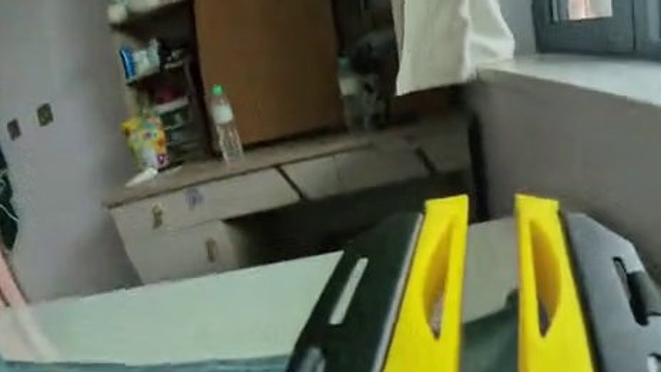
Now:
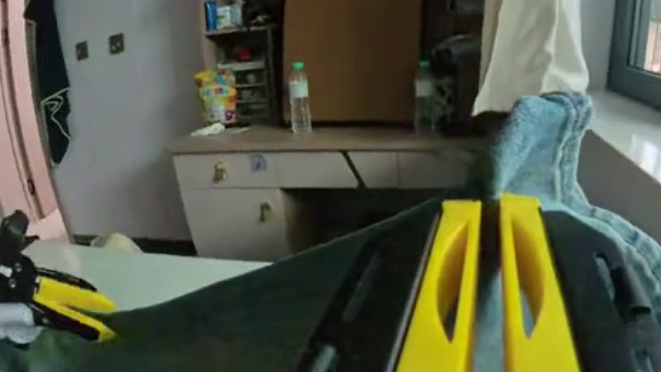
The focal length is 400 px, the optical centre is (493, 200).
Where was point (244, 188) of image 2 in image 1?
[185, 228]
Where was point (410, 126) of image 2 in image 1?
[343, 128]
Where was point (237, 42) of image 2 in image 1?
[158, 84]
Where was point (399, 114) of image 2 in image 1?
[329, 118]
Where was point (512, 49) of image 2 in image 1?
[426, 21]
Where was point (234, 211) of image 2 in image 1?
[181, 255]
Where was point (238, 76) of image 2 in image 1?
[164, 117]
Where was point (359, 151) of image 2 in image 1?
[294, 163]
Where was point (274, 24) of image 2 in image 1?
[189, 57]
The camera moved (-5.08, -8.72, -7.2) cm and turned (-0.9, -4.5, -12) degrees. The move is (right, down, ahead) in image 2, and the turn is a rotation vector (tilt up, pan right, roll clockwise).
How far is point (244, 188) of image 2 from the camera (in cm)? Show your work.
Match in image 1: (185, 228)
Lens distortion: too large to triangulate
Estimated depth ≈ 128.8 cm
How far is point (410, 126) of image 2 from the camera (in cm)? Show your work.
Match in image 1: (343, 128)
Lens distortion: too large to triangulate
Estimated depth ≈ 143.8 cm
